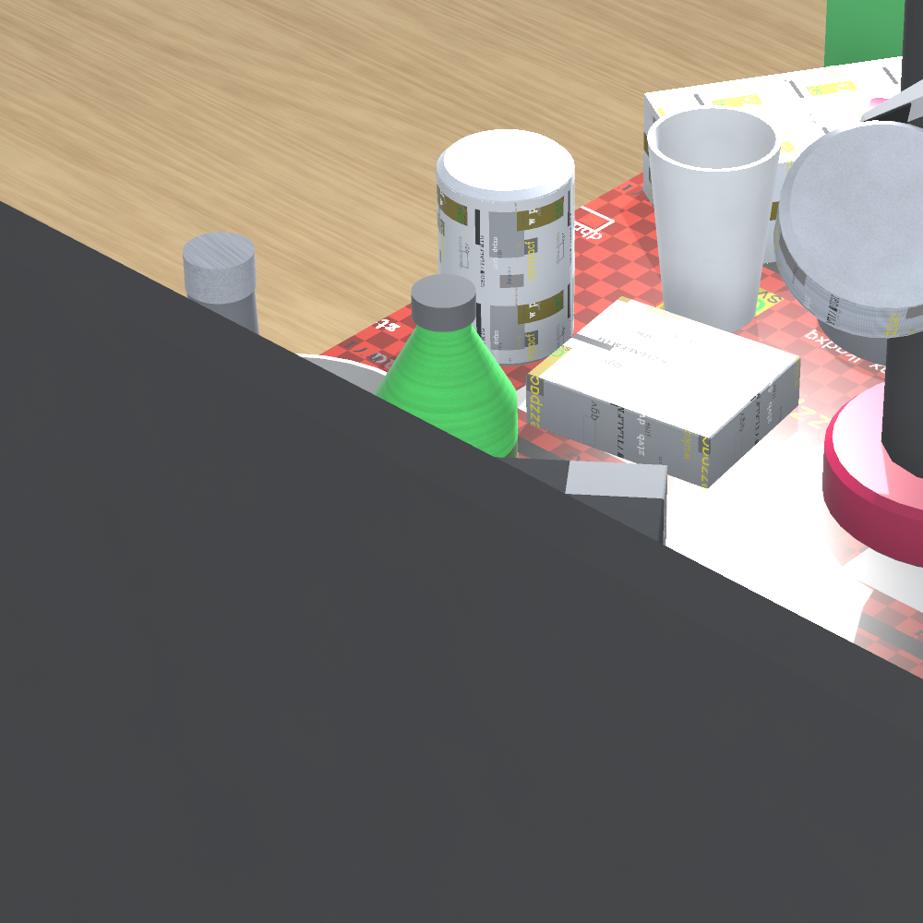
**Question:** What's the camera's distance to the can near (510,238)?
A. 65 cm B. 114 cm C. 199 cm
**Answer:** C

**Question:** The surface at (629,168) — depth?
A. 39 cm B. 178 cm C. 83 cm D. 380 cm
**Answer:** D

**Question:** Which one is deeper in the image, the surface at (432,268) or the cup near (713,209)?
A. the surface at (432,268) B. the cup near (713,209)
**Answer:** A

**Question:** distance from camera to the surface at (636,52)?
A. 401 cm B. 786 cm
**Answer:** A

**Question:** What distance is there between the can near (510,238) and the cup near (713,209)?
A. 24 cm B. 11 cm
**Answer:** B

**Question:** What's the length of the vector from the surface at (389,356) to the box near (663,390)?
A. 33 cm B. 17 cm
**Answer:** B

**Question:** How much larger is the depth of the surface at (59,142) than that of the surface at (389,356)?
A. 103 cm B. 182 cm
**Answer:** B

**Question:** How much distance separates the camera from the box near (663,390)?
A. 195 cm B. 89 cm C. 41 cm D. 429 cm
**Answer:** A

